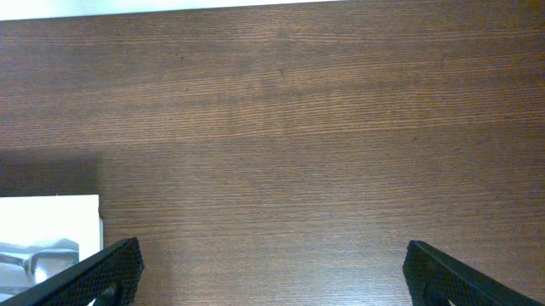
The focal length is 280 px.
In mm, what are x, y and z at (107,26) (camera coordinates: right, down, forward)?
(-186, -144, 314)

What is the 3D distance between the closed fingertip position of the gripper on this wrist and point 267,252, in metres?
0.206

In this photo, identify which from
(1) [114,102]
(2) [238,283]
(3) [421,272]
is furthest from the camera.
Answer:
(1) [114,102]

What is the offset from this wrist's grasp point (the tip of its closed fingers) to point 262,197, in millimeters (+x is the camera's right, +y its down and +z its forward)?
(-8, 14, 199)

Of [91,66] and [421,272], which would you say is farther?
[91,66]

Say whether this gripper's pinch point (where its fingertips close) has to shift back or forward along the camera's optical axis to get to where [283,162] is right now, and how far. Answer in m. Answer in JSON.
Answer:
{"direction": "forward", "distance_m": 0.201}

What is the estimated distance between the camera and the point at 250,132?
0.300 m

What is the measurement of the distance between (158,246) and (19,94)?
23.5cm

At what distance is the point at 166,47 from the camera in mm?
311

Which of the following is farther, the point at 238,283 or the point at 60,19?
the point at 60,19

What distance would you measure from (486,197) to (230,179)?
271 mm

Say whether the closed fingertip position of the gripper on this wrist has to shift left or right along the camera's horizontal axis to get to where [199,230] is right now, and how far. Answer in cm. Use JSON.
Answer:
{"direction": "left", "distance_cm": 7.4}

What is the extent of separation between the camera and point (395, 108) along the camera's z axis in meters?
0.298

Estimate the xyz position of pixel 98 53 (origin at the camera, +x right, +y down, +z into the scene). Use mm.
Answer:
(-196, -113, 312)

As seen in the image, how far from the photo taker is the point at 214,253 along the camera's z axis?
0.290 meters

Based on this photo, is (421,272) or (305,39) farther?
(305,39)

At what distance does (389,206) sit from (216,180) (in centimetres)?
18.5

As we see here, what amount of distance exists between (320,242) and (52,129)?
0.320 metres

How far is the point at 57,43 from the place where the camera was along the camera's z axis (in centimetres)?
31.4

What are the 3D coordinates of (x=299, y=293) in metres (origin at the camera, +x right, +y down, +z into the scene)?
(0.030, 0.147, 0.284)

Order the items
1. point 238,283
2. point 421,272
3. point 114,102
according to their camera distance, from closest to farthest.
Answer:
1. point 421,272
2. point 238,283
3. point 114,102

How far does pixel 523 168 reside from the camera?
0.950 ft

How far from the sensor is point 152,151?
11.85 inches

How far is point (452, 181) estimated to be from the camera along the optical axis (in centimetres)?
29.0

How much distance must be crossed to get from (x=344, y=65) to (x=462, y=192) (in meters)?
0.185

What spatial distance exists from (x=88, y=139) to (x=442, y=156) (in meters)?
0.385

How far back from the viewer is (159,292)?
28.8 centimetres
